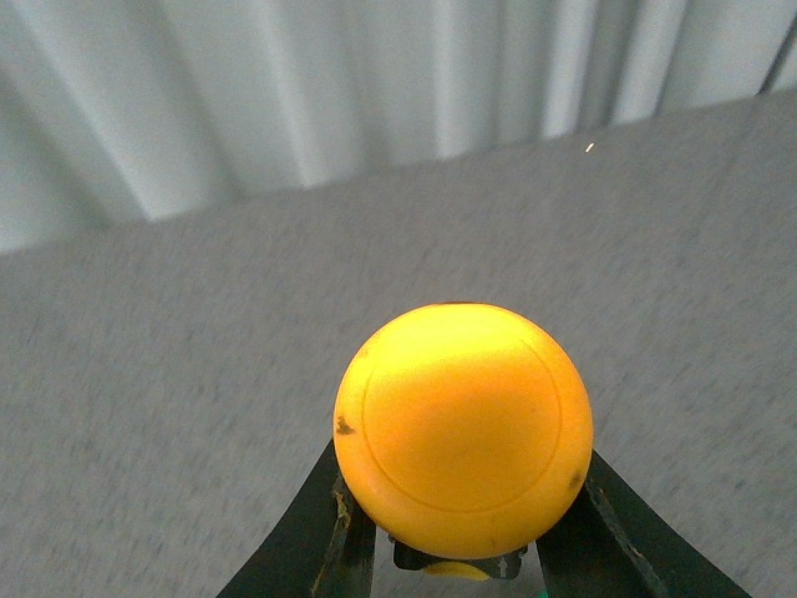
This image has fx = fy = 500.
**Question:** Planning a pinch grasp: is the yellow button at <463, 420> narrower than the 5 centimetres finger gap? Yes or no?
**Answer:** Yes.

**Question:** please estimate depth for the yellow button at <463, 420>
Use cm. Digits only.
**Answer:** 6.8

